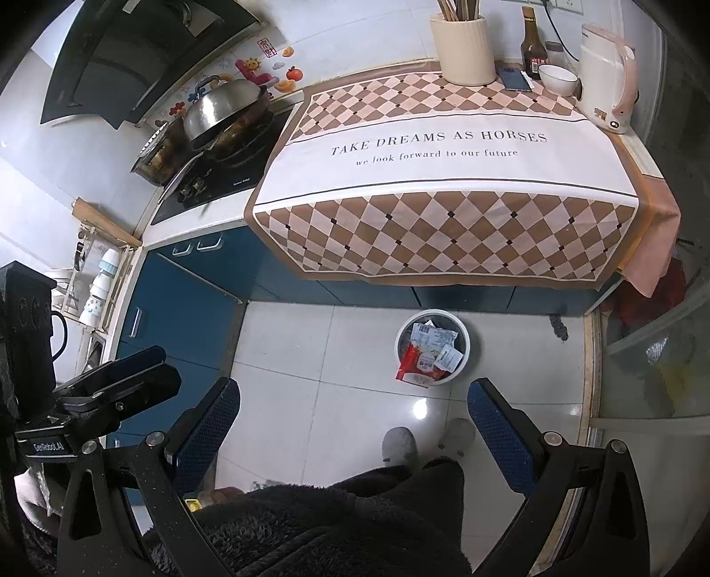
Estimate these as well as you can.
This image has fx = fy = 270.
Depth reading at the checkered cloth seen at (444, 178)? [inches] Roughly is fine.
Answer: Around 17 inches.
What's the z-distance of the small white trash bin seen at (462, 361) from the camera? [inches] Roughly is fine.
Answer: Around 32 inches.
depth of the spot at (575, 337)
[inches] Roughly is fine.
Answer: Around 34 inches.
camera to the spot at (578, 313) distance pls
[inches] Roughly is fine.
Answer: Around 33 inches.
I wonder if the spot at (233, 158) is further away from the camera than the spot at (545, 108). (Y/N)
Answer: Y.
